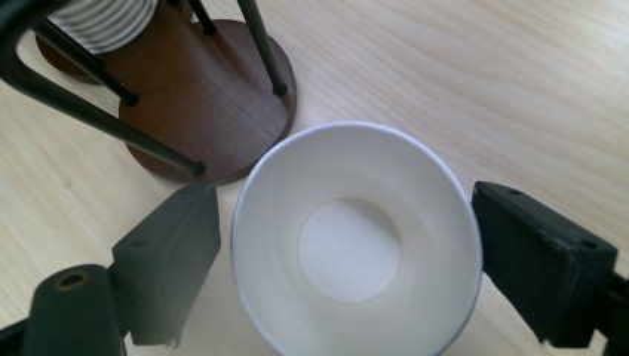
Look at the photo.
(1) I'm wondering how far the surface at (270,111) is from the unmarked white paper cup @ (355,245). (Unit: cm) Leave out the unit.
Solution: 8.6
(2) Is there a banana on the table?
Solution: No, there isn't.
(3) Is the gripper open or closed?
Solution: The gripper is open.
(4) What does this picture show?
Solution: A round white cup-like object sits between two dark gripper fingers on a light wood surface, next to a stand with a dark brown round base and dark rods.
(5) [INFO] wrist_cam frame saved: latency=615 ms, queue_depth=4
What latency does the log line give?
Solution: The log line gives a latency of 615 ms.
